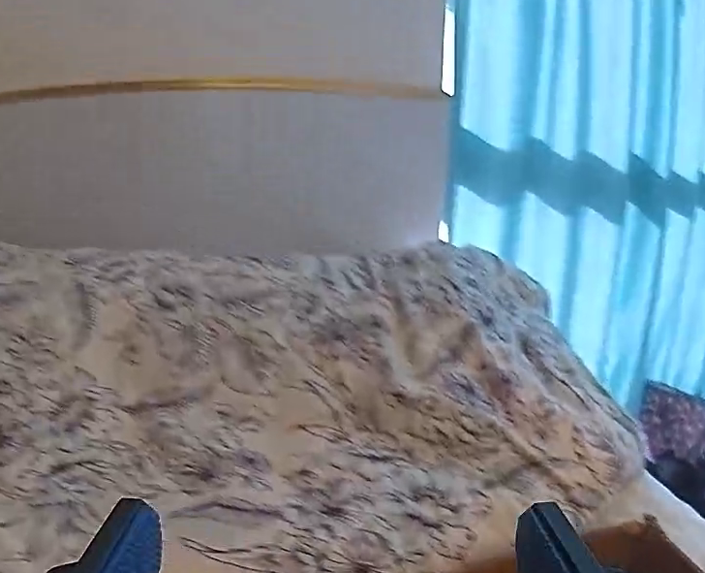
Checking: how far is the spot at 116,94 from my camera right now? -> 1.15 metres.
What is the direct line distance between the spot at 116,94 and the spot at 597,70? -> 1.27 metres.
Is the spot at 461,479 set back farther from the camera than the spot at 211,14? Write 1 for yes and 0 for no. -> 0
